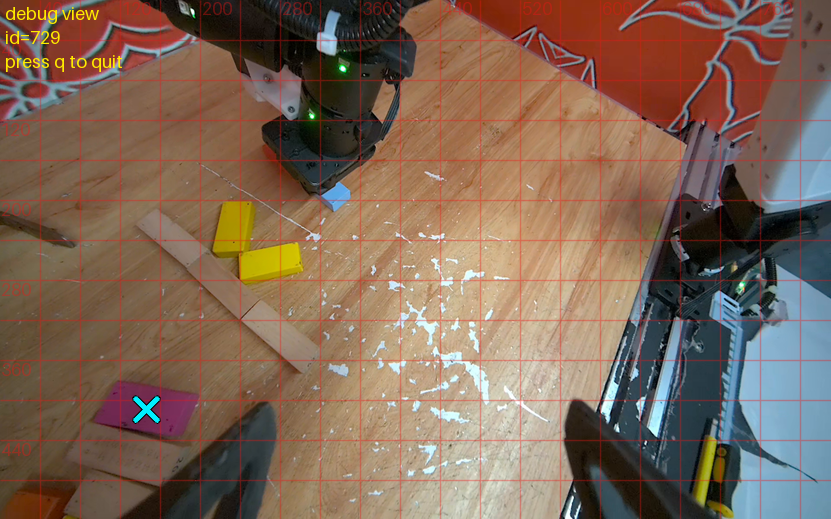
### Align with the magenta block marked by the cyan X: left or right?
From what I can see, left.

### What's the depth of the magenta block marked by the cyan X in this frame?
Its depth is about 23.3 centimetres.

